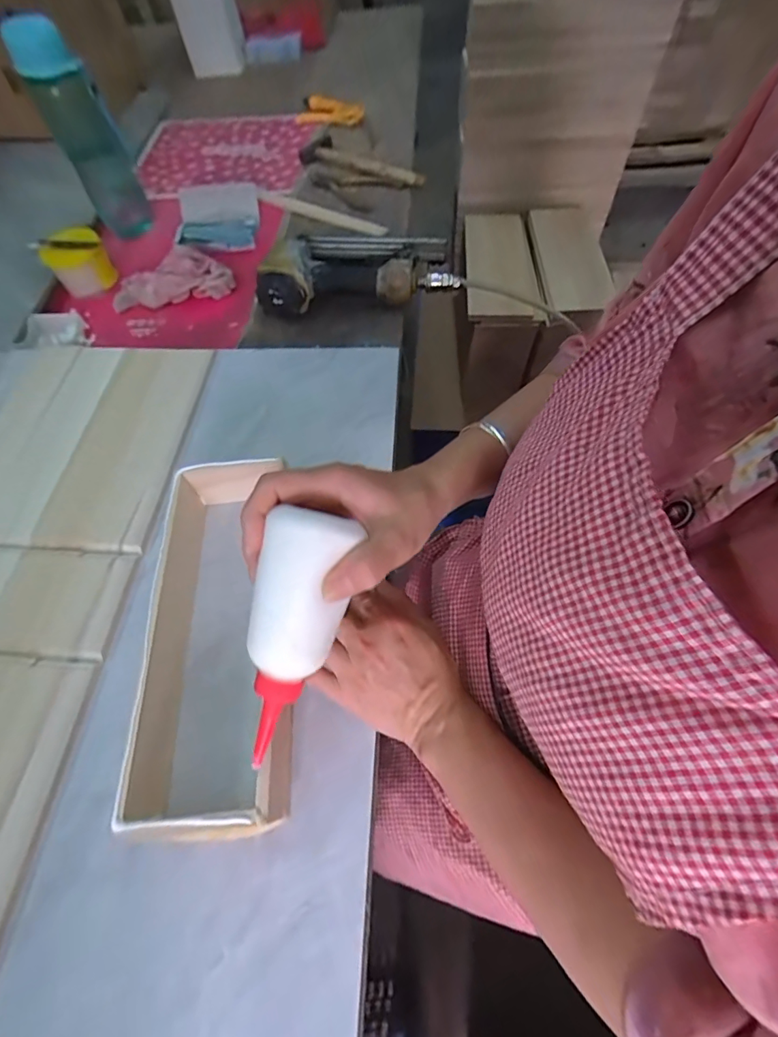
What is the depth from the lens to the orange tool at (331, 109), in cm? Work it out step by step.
Edges: (298, 113), (364, 119)
Physical span across the view ~ 12.5 cm
Span in pixels = sqrt((364 - 298)**2 + (119 - 113)**2) = 66 px
Focal length ~ 460 px
Distance from the camera = focal length * physical span / span in pixels = 460 * 12.5 / 66 = 87.1 cm
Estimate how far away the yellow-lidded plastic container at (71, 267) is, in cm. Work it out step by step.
Edges: (61, 230), (94, 296)
Physical span across the view ~ 10.5 cm
Span in pixels = sqrt((94 - 61)**2 + (296 - 230)**2) = 74 px
Distance from the camera = focal length * physical span / span in pixels = 460 * 10.5 / 74 = 65.3 cm
